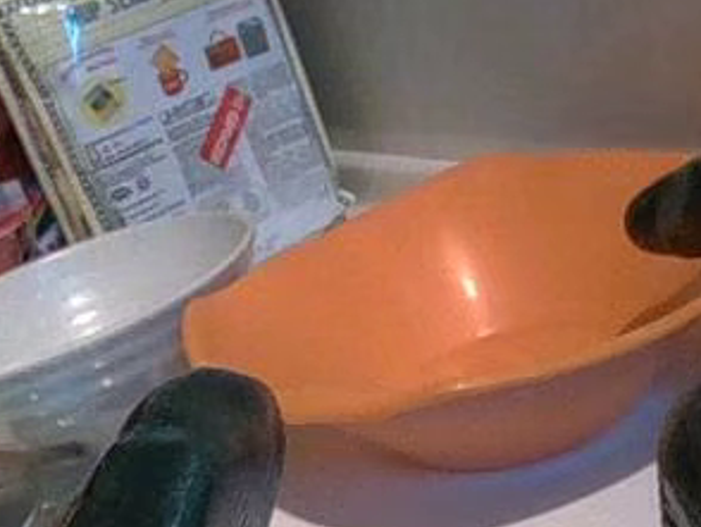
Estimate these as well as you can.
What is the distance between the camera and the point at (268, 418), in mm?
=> Looks like 101 millimeters.
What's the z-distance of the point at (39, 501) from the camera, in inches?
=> Its depth is about 13.4 inches.
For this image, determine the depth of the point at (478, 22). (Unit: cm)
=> About 45.3 centimeters.
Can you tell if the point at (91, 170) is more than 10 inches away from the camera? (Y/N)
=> Y
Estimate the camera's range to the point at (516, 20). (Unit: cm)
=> That's 42.9 centimeters.
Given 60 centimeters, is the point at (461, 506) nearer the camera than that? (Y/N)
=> Y
